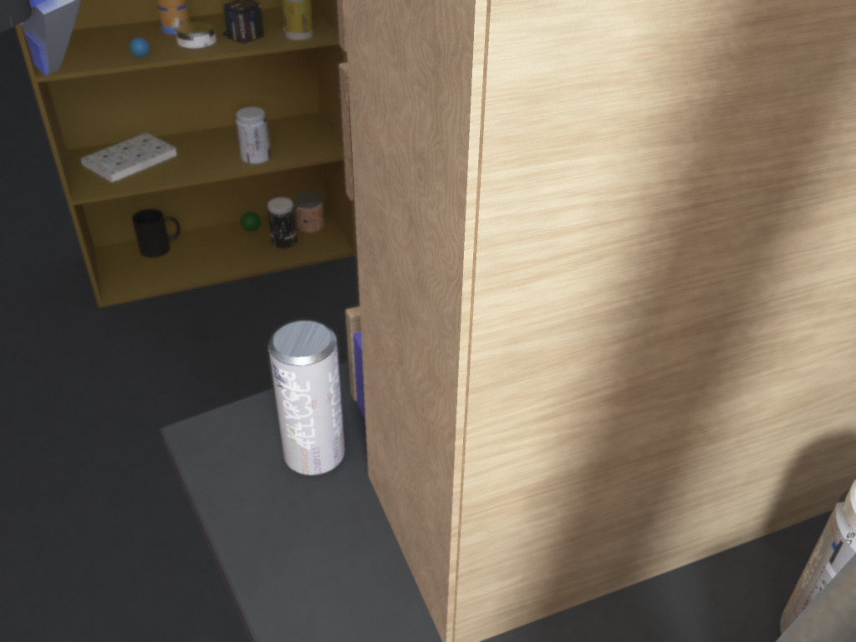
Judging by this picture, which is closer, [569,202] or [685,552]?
[569,202]

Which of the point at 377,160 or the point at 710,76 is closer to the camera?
the point at 710,76

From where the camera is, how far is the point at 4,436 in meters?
1.733

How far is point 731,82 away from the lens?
1.231 ft

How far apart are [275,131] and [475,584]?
182.4 centimetres

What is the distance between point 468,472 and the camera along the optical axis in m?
0.473

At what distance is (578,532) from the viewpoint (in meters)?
0.558

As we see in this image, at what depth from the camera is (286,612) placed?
2.008 feet

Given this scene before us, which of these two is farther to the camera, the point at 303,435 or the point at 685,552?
the point at 303,435

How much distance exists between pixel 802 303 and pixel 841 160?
0.319ft

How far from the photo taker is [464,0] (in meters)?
0.319

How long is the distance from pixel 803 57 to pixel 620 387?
0.647 ft

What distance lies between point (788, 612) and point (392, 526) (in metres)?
0.298

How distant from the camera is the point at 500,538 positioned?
52.6 centimetres

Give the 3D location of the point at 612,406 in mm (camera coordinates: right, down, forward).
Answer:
(108, 50, 488)

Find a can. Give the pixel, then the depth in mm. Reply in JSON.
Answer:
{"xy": [308, 396], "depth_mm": 652}

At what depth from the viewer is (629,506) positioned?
0.563m

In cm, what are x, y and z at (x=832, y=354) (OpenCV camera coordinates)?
(26.6, 2.2, 54.6)
